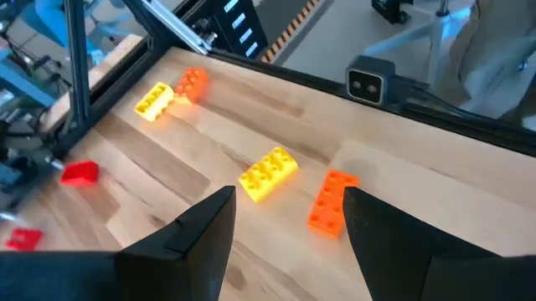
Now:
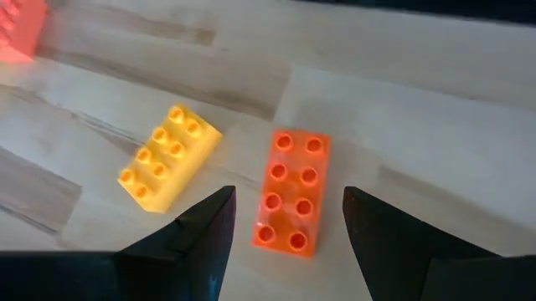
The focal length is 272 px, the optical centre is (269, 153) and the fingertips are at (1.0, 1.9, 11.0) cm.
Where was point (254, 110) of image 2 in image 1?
[319, 158]
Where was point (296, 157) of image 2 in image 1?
[338, 185]
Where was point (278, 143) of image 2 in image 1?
[330, 176]
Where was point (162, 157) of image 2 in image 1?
[265, 171]
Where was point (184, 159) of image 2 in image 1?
[277, 174]
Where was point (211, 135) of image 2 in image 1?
[294, 165]
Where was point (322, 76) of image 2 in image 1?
[362, 147]
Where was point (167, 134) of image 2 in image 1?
[270, 160]
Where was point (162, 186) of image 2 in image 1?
[263, 187]
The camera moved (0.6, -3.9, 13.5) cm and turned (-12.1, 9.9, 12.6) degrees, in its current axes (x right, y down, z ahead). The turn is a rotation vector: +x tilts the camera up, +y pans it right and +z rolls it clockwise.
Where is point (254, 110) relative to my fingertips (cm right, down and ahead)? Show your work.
Match in image 1: (319, 158)
Lens distortion: small
Without the rotation = (319, 158) rotated by (12.1, -9.9, -12.6) degrees = (266, 95)
Parallax in y = 95 - 110 = -15 px
Pixels from centre = 95 - 153 = -58 px
Depth = (focal length × move down - pixels from centre × move ahead) / parallax = (272 × (-3.9) - (-58) × 13.5) / (-15) = (-1060.8 - (-783)) / (-15) = -277.8 / (-15) = 18.5 cm
Right of the camera = (x - centre x) × depth / focal length = (254 - 269) × 18.5 / 272 = -1.0 cm
Down from the camera = (y - centre y) × depth / focal length = (110 - 153) × 18.5 / 272 = -2.9 cm
Offset = (right, down, depth) - fingertips = (-1.0, -2.9, 18.5) - (1.0, 1.9, 11.0) = (-2.0, -4.8, 7.5) cm
If I closed now, would that point be between the fingertips? no
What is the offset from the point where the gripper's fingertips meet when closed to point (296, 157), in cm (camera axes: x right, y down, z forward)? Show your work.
Match in image 1: (338, 185)
Lens distortion: small
Without the rotation = (338, 185) rotated by (12.1, -9.9, -12.6) degrees = (289, 117)
Parallax in y = 117 - 157 = -40 px
Pixels from centre = 117 - 153 = -36 px
Depth = (focal length × move down - pixels from centre × move ahead) / parallax = (272 × (-3.9) - (-36) × 13.5) / (-40) = (-1060.8 - (-486)) / (-40) = -574.8 / (-40) = 14.4 cm
Right of the camera = (x - centre x) × depth / focal length = (296 - 269) × 14.4 / 272 = 1.4 cm
Down from the camera = (y - centre y) × depth / focal length = (157 - 153) × 14.4 / 272 = 0.2 cm
Offset = (right, down, depth) - fingertips = (1.4, 0.2, 14.4) - (1.0, 1.9, 11.0) = (0.4, -1.7, 3.4) cm
If I closed now, would that point be between the fingertips? no
